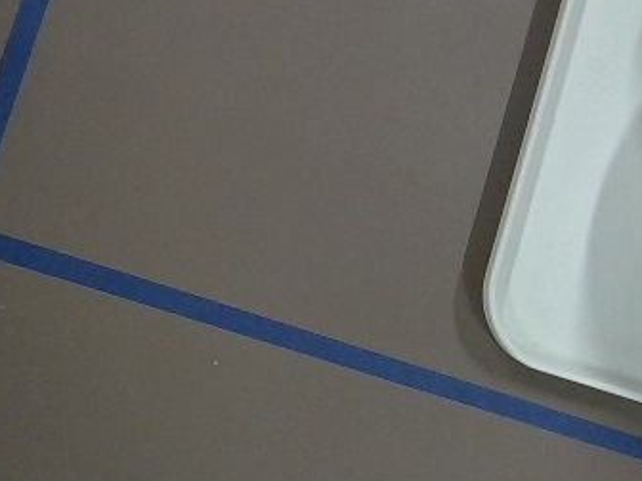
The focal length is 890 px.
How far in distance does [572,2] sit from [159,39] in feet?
0.614

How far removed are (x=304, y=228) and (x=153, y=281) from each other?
0.068 metres

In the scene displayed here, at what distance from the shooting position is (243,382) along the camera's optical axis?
368mm

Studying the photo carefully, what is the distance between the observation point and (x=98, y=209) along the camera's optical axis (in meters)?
0.357

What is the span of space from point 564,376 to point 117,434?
0.196 metres

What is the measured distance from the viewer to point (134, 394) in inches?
14.00

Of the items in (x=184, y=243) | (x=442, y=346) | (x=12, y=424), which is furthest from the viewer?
(x=442, y=346)

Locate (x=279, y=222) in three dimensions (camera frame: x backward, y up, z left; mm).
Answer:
(-378, 8, 18)

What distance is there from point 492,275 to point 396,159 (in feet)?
0.216

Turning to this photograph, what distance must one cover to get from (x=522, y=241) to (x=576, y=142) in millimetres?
54

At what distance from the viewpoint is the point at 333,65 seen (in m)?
0.390

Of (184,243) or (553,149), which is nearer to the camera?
(184,243)

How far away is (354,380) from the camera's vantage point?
382 mm

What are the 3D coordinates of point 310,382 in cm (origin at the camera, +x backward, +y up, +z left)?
(-37.6, -6.1, 0.5)

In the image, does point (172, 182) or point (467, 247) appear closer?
point (172, 182)

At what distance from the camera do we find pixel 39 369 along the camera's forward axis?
0.346m

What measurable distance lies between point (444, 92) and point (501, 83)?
0.029 meters

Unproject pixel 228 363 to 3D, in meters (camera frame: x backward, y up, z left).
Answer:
(-0.367, -0.051, 0.039)

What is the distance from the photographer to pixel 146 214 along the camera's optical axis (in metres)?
0.362

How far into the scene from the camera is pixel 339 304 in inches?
15.06

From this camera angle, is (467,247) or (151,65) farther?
(467,247)

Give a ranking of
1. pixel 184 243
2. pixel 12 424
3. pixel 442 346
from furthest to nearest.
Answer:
pixel 442 346
pixel 184 243
pixel 12 424

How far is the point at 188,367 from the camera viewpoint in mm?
362
